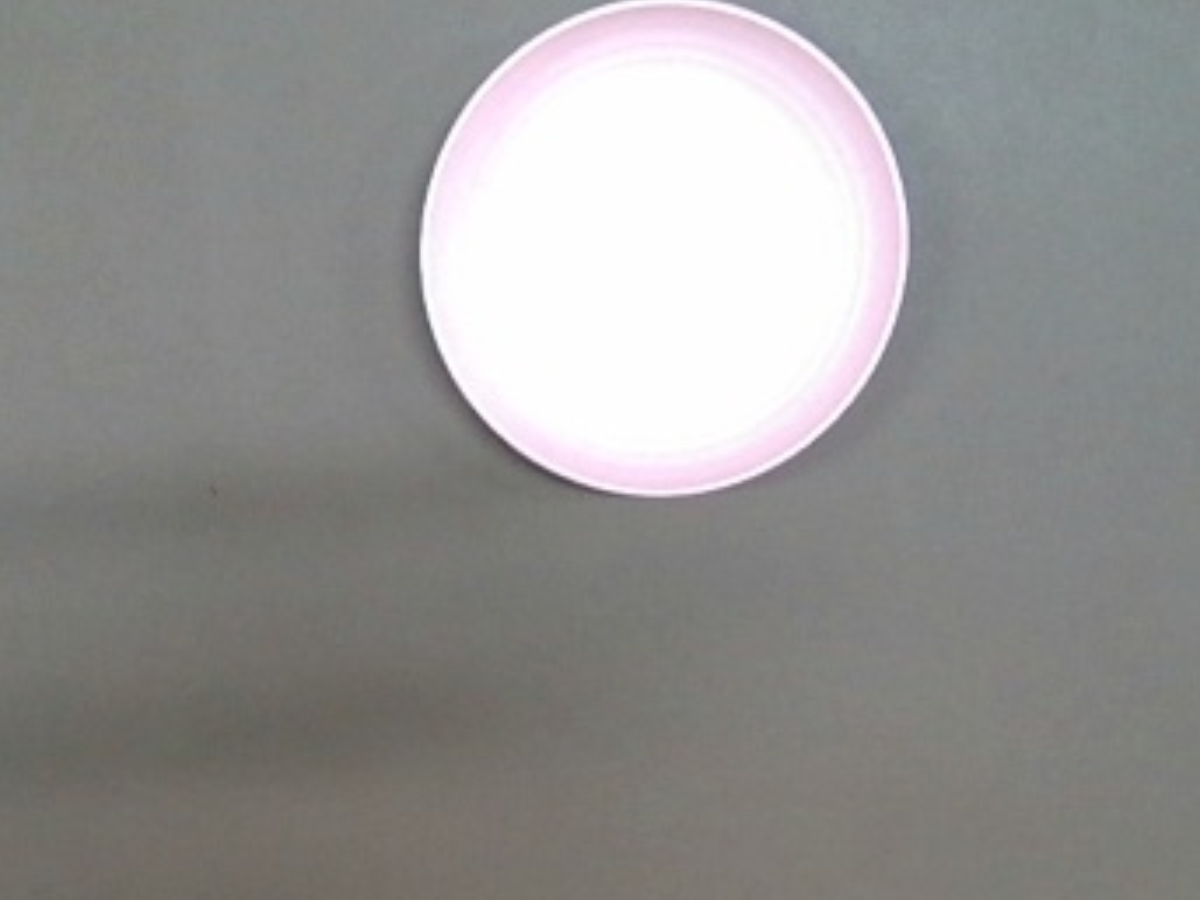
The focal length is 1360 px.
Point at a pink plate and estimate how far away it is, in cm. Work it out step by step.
Position in the image: (662, 239)
Endpoints: (488, 422), (840, 71)
Apparent size = √((840 − 488)² + (422 − 71)²) = 497 px
True size ≈ 19.7 cm
Distance from the camera = focal length × true size ÷ apparent size = 1360 × 19.7 ÷ 497 = 53.9 cm
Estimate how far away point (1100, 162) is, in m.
0.55
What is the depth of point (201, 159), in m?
0.57
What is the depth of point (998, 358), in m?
0.57
